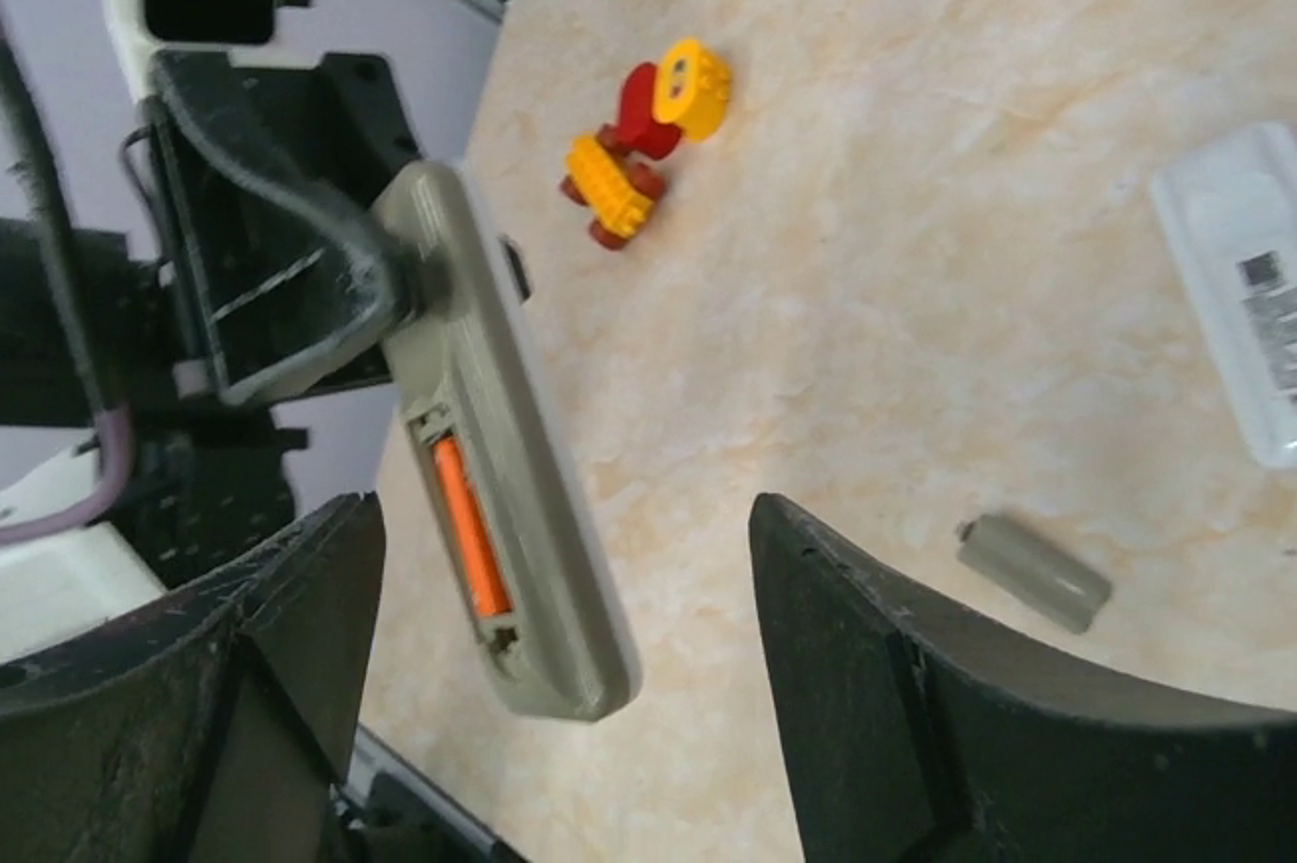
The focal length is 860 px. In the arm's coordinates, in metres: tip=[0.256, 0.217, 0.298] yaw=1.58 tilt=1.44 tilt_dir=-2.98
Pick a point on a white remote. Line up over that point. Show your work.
White remote: at (1288, 317)
Where the gripper would land: (1137, 693)
Error right in the image ≈ 0.089 m
Error up in the image ≈ 0.111 m
Image right, in the arm's axes = (cos(yaw), sin(yaw)) = (cos(1.58), sin(1.58)) = (-0.009, 1.000)
Image up, in the arm's axes = (-sin(yaw), cos(yaw)) = (-1.000, -0.009)
Move = error right × image right + error up × image up = 0.089 × (-0.009, 1.000) + 0.111 × (-1.000, -0.009) = (-0.112, 0.088) m
New position = tip + move = (0.256, 0.217) + (-0.112, 0.088) = (0.144, 0.305) m
Distance to move = √((-0.112)² + 0.088²) = 0.142 m
Lined up to begin with (within 0.02 m)? 0.142 ≥ 0.02, so no
